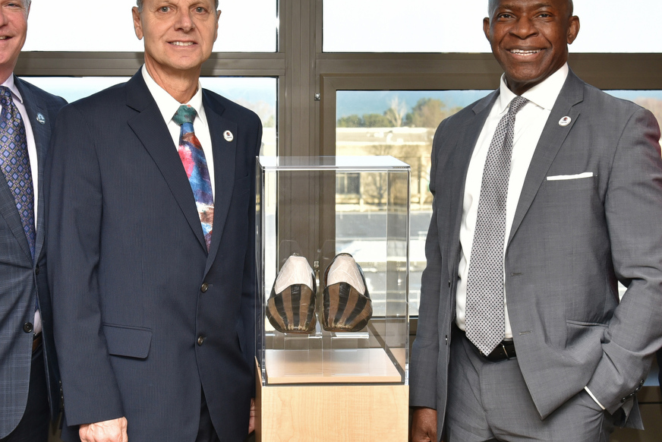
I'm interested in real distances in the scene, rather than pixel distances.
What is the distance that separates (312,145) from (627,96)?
1091mm

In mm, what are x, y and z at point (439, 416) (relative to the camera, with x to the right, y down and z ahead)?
(275, 504, 2276)

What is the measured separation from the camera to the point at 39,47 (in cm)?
275

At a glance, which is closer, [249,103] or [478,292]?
[478,292]

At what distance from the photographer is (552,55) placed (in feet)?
7.06

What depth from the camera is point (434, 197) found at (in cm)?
238

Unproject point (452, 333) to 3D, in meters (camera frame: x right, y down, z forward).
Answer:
(0.31, 0.29, 2.26)

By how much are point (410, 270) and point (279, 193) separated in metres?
0.40

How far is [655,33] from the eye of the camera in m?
3.06

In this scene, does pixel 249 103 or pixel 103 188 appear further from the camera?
pixel 249 103

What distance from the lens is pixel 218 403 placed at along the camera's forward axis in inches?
83.4

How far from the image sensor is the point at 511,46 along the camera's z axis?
216 cm

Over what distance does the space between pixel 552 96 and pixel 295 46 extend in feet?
3.27

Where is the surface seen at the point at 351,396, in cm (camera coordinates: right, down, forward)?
(4, 41, 206)

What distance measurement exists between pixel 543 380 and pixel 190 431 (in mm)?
842

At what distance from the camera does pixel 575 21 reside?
2.21 metres

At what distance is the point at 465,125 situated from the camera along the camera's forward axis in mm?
2314

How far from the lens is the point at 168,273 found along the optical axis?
80.1 inches

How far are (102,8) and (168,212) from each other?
107 cm

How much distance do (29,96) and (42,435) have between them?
902 mm
